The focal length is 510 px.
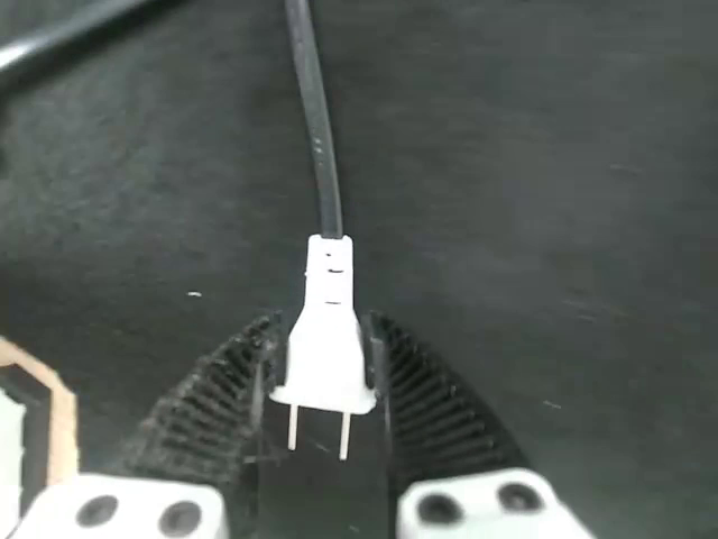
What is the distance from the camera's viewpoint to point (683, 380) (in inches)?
5.40

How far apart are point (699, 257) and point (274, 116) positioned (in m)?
0.109

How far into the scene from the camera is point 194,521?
2.97 inches

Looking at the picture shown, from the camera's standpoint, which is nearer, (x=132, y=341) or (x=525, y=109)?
(x=525, y=109)

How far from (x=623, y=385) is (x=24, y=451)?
0.176m

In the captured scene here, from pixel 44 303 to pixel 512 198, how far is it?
12.4cm

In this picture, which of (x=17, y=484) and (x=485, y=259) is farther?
(x=17, y=484)

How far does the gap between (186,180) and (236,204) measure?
13mm

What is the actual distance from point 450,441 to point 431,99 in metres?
0.073

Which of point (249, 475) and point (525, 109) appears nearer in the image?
point (249, 475)

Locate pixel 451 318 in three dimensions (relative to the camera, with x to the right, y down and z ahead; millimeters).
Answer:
(26, 15, 134)

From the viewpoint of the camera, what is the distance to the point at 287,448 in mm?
149

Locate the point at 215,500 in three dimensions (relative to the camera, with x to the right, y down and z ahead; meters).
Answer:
(-0.020, 0.036, 0.077)

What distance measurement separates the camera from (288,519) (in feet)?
0.520

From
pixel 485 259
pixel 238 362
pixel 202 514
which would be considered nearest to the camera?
pixel 202 514

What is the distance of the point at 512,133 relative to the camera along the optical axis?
117 mm

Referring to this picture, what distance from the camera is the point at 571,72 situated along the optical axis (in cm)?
11.2

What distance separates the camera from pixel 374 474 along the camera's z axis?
0.152 metres

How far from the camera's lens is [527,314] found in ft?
0.435

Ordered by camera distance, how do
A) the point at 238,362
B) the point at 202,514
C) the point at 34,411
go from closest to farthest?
the point at 202,514 → the point at 238,362 → the point at 34,411

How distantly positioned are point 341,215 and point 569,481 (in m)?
0.103

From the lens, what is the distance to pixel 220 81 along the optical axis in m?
0.116

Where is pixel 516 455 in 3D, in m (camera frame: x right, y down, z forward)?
(0.027, 0.032, 0.086)
